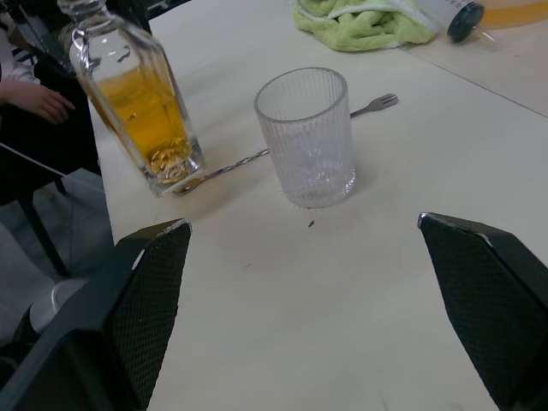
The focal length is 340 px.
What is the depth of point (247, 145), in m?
0.364
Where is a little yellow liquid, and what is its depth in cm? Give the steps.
Pixel: (143, 102)
Edge pixels: (125, 73), (184, 170)
Apparent size = √((184 − 125)² + (170 − 73)²) = 114 px
Physical size ≈ 8.9 cm
Distance from the camera = focal length × physical size ÷ apparent size = 340 × 8.9 ÷ 114 = 26.5 cm
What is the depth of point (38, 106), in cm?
84.6
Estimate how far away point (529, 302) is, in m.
0.060
